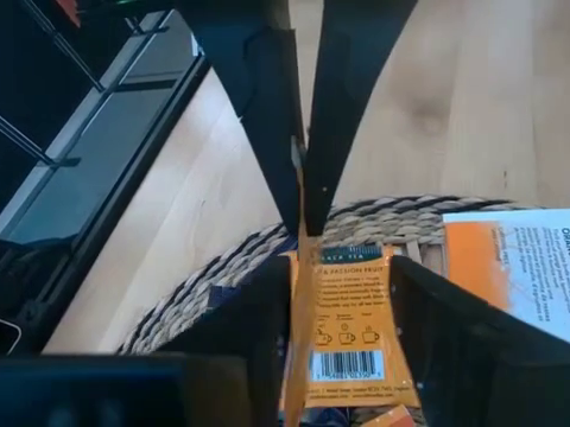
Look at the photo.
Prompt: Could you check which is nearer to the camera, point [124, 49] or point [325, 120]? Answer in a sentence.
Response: When point [124, 49] and point [325, 120] are compared by distance to the camera, the closer is point [325, 120].

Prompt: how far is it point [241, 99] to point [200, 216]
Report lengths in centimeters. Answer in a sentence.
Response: distance from point [241, 99] to point [200, 216] is roughly 19.1 centimeters

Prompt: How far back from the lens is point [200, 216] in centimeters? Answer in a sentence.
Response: Point [200, 216] appears at a camera distance of 27.0 centimeters.

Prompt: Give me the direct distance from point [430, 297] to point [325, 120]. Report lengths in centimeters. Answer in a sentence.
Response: The real-world distance between point [430, 297] and point [325, 120] is approximately 4.4 centimeters.

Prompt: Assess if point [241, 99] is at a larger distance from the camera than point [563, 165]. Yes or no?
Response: no

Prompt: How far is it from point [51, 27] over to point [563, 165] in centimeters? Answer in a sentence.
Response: The vector from point [51, 27] to point [563, 165] has a length of 222.9 centimeters.

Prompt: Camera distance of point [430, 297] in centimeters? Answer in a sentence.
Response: The distance between the lens and point [430, 297] is 7.8 centimeters.

